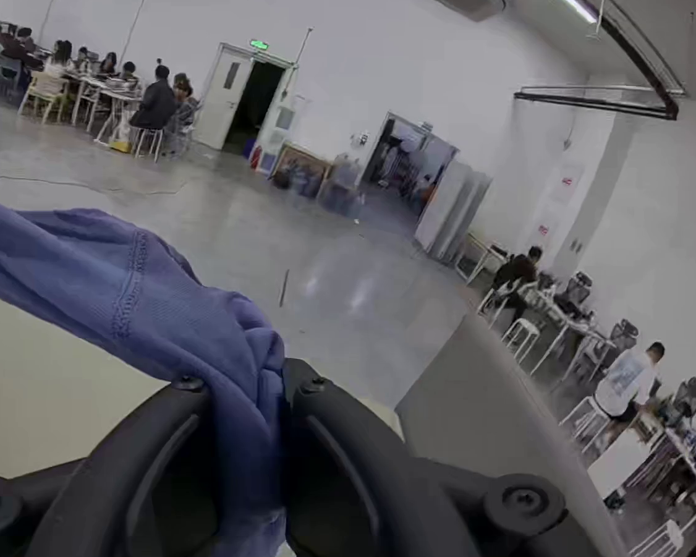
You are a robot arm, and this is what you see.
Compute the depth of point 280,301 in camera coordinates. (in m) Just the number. 2.76
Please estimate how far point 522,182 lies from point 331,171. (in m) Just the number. 4.49
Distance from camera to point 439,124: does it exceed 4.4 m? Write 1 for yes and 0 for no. 1
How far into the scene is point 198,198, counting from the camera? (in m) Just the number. 3.75
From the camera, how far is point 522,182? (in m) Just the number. 7.39
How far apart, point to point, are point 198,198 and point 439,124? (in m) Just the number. 5.13
